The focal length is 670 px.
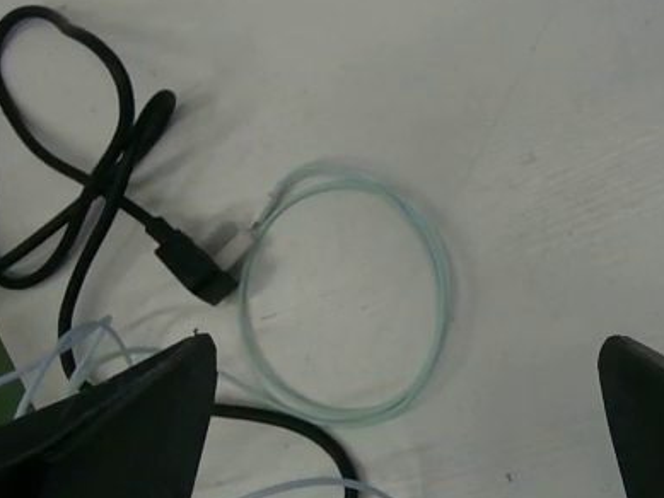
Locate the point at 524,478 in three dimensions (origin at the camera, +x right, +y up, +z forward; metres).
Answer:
(0.087, -0.105, 0.294)

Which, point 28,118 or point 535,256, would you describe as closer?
point 535,256

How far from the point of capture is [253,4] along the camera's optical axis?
354 millimetres

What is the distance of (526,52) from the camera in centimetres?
29.7

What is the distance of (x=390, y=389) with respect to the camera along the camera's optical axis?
1.053 feet

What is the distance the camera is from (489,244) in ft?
0.991

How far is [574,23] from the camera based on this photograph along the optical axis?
288 millimetres

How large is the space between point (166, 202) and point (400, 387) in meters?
0.161

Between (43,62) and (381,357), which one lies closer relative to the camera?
(381,357)

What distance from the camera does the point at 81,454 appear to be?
9.4 centimetres

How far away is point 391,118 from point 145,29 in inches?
5.99

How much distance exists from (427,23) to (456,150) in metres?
0.062

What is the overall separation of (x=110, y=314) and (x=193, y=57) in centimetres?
14.8

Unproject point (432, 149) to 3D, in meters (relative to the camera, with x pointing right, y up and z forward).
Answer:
(0.047, 0.047, 0.314)

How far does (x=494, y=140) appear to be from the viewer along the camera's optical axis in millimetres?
302

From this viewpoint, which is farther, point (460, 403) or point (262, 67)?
point (262, 67)

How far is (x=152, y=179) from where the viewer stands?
37.8 centimetres

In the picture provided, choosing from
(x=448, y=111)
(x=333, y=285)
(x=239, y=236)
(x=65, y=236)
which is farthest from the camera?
(x=65, y=236)

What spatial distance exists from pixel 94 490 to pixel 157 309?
0.283 metres

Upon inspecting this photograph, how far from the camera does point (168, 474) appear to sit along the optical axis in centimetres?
12.5

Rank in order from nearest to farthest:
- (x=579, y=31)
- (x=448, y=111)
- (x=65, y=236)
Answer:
1. (x=579, y=31)
2. (x=448, y=111)
3. (x=65, y=236)

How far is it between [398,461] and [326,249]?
0.109 metres

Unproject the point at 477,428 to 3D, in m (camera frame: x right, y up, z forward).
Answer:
(0.067, -0.084, 0.304)
